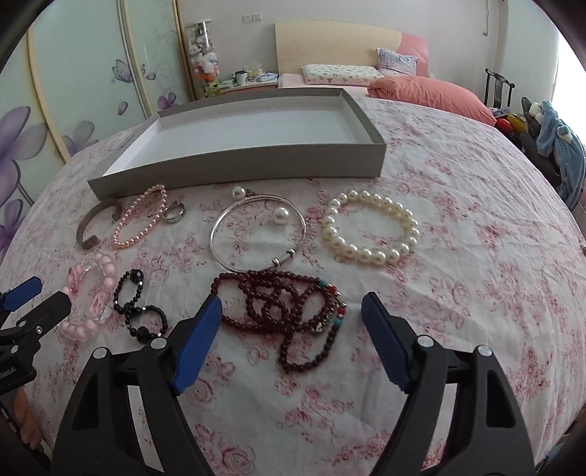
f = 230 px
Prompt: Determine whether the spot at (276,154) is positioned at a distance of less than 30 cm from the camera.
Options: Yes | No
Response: Yes

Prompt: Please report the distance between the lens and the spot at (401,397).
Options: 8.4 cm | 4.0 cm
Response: 8.4 cm

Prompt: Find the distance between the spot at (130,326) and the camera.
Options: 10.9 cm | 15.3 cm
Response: 10.9 cm

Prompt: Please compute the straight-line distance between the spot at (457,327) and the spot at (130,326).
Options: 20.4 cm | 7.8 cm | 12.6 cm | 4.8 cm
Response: 20.4 cm

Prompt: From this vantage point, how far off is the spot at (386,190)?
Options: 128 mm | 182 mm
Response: 182 mm

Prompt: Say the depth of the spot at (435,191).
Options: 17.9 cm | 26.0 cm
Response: 17.9 cm

